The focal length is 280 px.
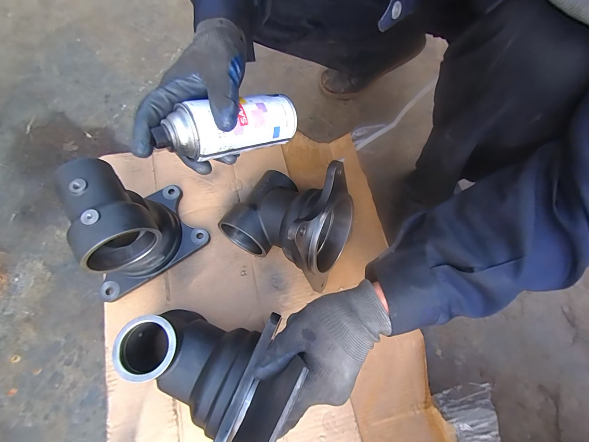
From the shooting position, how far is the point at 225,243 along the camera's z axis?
1.835 ft

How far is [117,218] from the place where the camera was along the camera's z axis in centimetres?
35.6

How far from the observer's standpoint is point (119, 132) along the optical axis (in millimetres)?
649

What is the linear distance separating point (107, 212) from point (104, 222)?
1.5 centimetres

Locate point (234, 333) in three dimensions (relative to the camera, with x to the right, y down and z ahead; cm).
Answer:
(-8.9, 16.6, 41.4)

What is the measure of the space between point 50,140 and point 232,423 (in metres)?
0.699

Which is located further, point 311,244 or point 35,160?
point 35,160

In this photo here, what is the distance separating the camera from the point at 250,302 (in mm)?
524

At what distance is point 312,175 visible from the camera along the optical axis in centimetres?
62.6

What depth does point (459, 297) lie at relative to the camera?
10.49 inches

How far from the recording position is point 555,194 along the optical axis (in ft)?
0.787

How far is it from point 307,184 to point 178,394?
17.45 inches

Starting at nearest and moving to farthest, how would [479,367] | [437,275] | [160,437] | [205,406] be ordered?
[437,275], [205,406], [160,437], [479,367]

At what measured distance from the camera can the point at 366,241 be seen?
0.573 m

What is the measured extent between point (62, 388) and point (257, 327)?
1.115 feet

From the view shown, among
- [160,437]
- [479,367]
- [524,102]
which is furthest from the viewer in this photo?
[479,367]

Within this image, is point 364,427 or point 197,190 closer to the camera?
point 364,427

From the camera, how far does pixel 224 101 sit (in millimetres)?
267

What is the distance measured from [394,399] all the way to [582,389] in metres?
0.367

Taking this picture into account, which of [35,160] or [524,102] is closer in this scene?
[524,102]

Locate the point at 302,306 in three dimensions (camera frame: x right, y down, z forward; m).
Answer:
(0.014, 0.160, 0.525)

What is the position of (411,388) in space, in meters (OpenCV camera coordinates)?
(0.203, 0.290, 0.483)

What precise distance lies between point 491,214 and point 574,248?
68mm
